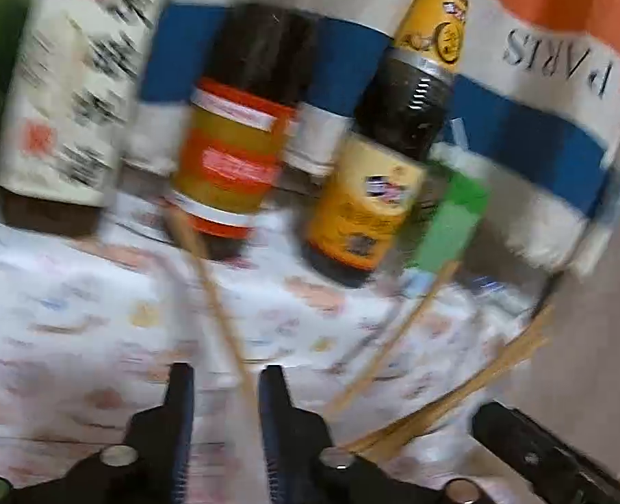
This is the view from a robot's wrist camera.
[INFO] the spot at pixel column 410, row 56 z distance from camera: 25cm.
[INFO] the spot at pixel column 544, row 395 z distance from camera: 41cm.
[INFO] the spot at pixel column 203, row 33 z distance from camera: 21cm.
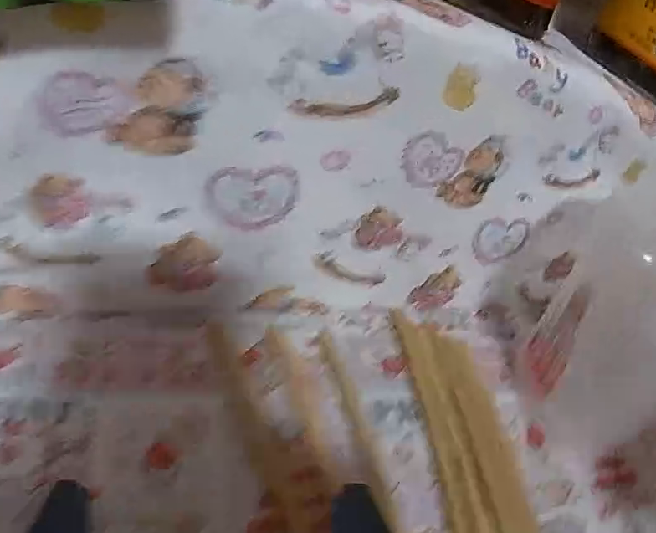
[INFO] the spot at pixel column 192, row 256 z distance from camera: 21cm.
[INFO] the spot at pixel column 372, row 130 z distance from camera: 19cm.
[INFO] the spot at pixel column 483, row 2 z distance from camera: 20cm.
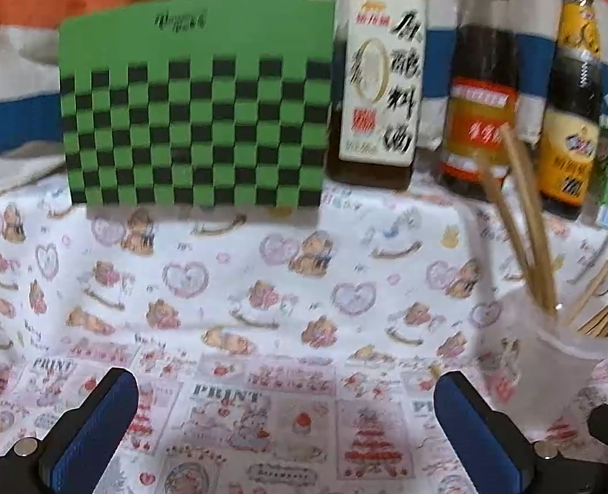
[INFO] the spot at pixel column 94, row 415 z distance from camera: 7cm.
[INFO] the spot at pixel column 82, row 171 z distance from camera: 20cm.
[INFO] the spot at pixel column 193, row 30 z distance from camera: 17cm.
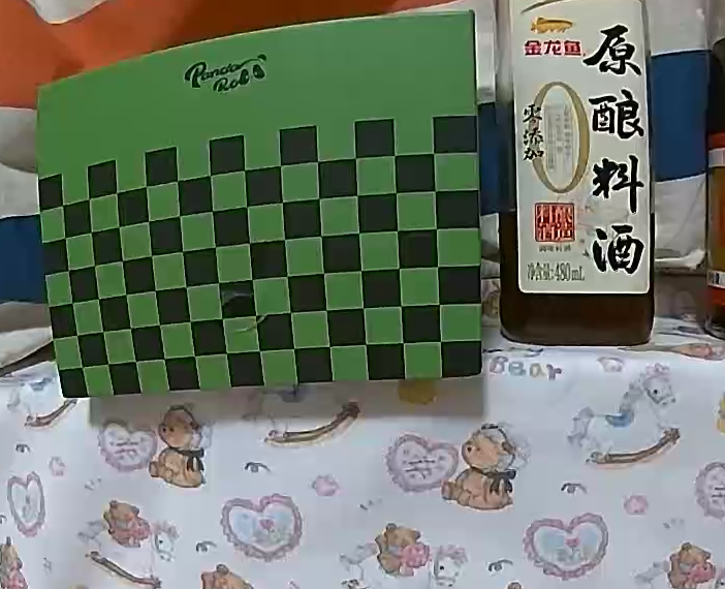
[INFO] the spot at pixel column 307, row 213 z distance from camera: 22cm.
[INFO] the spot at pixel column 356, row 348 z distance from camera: 23cm.
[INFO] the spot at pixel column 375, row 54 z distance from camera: 21cm.
